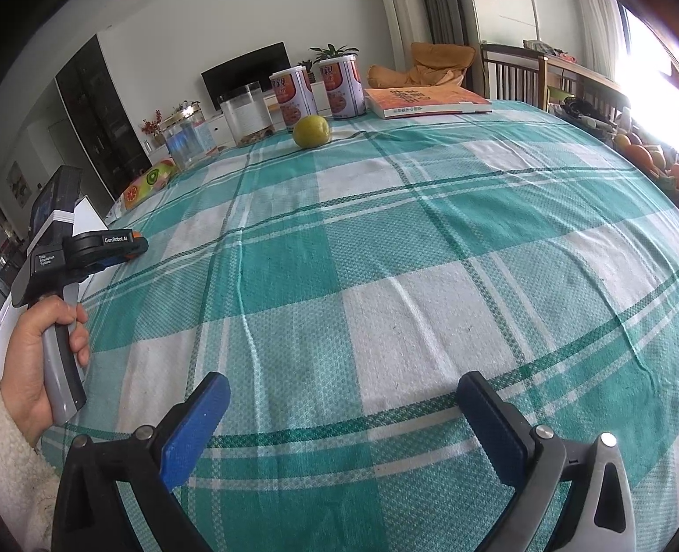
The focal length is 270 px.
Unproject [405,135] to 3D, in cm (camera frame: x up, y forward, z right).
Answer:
(18.4, 31.1, 8.4)

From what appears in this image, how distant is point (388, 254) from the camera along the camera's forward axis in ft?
0.56

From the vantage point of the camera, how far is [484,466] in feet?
0.25

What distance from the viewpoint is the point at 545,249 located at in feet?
0.47

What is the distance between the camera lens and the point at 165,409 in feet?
0.40

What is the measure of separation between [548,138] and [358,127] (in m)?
0.29

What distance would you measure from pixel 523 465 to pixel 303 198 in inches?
9.48

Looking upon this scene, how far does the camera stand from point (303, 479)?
8.9cm

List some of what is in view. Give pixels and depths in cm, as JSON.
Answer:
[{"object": "orange book", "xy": [426, 102], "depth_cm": 36.2}]

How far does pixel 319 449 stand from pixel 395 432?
0.03 meters

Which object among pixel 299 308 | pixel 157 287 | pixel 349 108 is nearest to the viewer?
pixel 299 308

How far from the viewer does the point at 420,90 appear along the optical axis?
0.42m

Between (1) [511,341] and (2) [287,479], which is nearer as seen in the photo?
(2) [287,479]

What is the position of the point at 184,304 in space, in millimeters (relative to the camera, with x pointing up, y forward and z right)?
(-20, 182, -119)

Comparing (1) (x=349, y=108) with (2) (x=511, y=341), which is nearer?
(2) (x=511, y=341)

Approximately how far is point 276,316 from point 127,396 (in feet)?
0.42

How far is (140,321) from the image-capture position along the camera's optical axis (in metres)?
0.18

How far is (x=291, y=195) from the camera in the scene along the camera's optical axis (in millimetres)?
252
